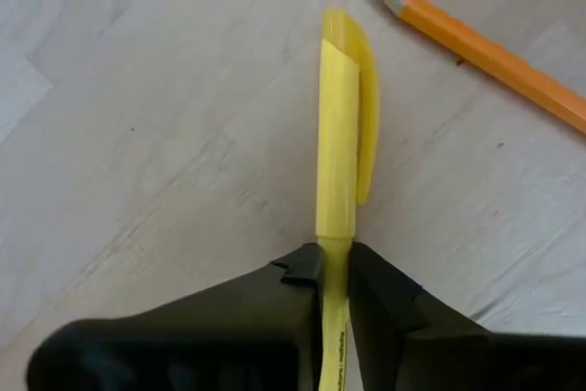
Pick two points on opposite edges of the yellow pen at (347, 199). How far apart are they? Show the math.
Physical size ≈ 1.5 cm
Opposite edges: (315, 198), (365, 200)
Size in the image = sqrt((365 - 315)^2 + (200 - 198)^2) = 50 px
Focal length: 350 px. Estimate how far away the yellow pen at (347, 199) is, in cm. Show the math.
Distance from the camera = focal length * physical size / size in the image = 350 * 1.5 / 50 = 10.5 cm
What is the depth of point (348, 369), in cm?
10.2
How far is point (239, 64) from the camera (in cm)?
10.2
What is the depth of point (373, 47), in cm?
10.1
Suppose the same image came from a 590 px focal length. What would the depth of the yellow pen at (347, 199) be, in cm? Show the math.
Distance from the camera = focal length * physical size / size in the image = 590 * 1.5 / 50 = 17.7 cm
